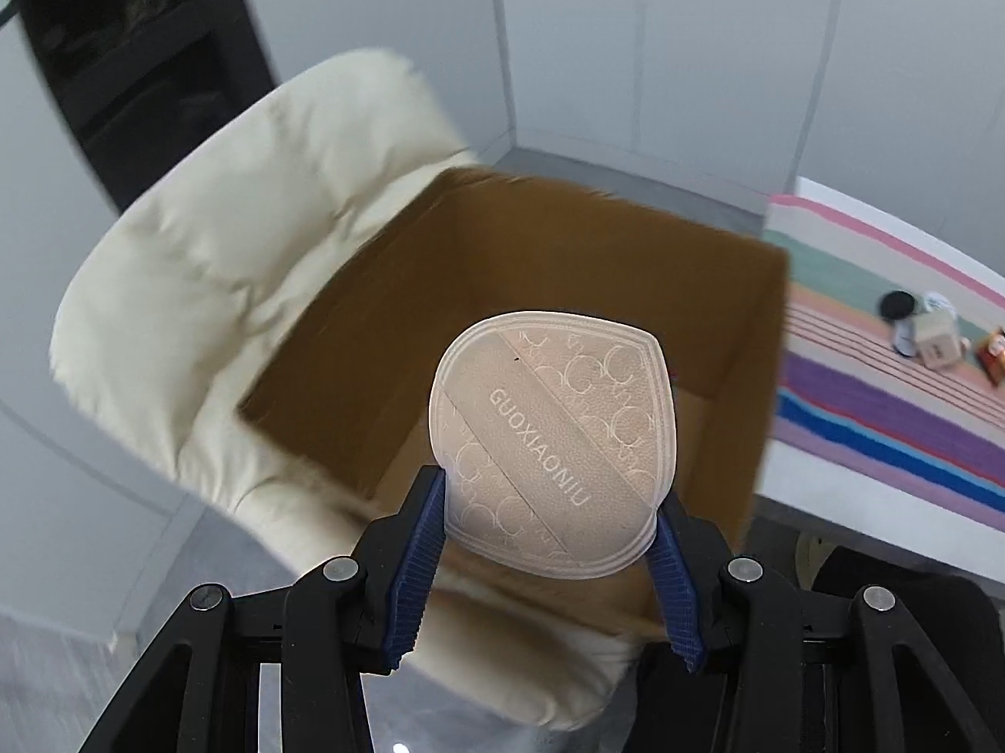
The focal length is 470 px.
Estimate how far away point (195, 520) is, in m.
0.836
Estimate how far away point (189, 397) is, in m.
0.327
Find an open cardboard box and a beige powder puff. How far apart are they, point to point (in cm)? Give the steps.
Open cardboard box: pixel (543, 271), depth ≈ 44.7 cm
Beige powder puff: pixel (551, 440), depth ≈ 10.8 cm
Difference in the image plane ≈ 10.3 cm
Depth difference = 44.7 - 10.8 = 33.9 cm
Total distance = √(difference in the image plane² + depth difference²) = √(10.3² + 33.9²) = 35.4 cm
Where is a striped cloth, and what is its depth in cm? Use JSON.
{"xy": [928, 409], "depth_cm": 41.1}
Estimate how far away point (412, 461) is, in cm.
46.4
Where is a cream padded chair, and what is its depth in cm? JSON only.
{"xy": [235, 271], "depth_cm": 38.5}
